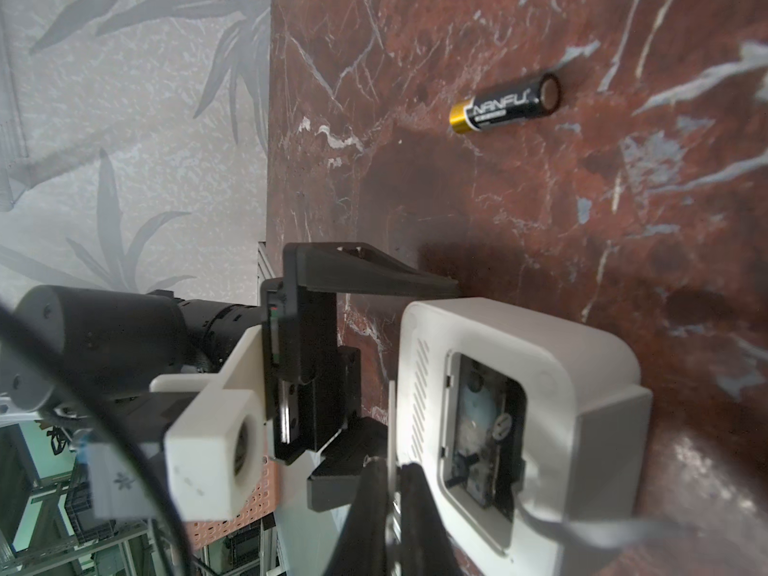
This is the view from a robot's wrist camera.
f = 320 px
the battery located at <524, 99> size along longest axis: 49 mm
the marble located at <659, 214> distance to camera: 99 mm
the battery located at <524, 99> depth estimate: 121 mm
